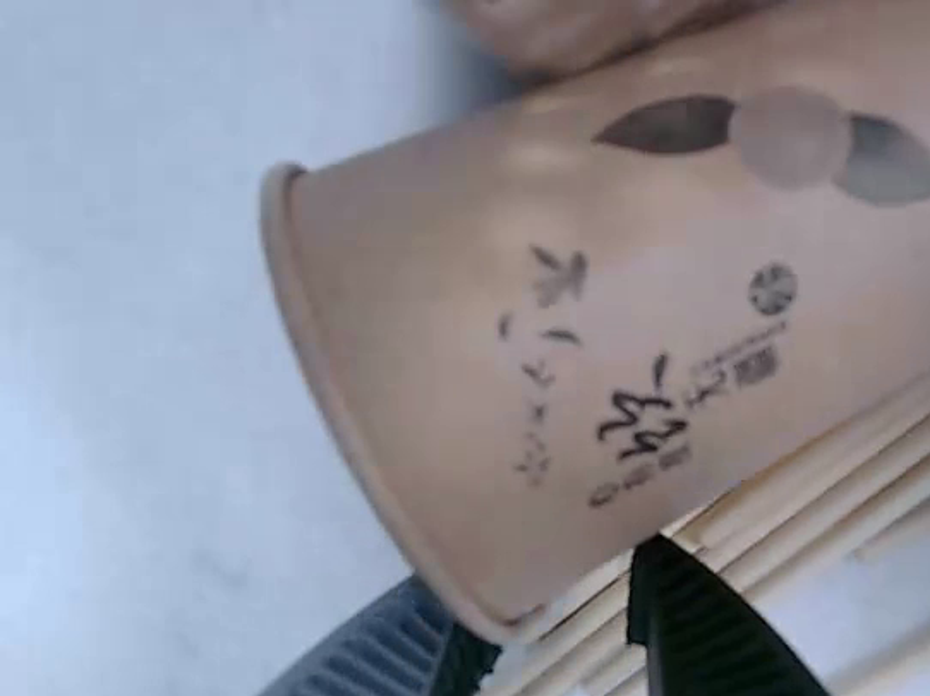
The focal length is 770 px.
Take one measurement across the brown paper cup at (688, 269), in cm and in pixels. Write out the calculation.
Physical size ≈ 5.7 cm
Edges: (622, 63), (754, 471)
Size in the image = √((754 − 622)² + (471 − 63)²) = 429 px
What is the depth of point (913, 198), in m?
0.094
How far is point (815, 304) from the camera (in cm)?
9.6
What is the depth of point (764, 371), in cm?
9.8
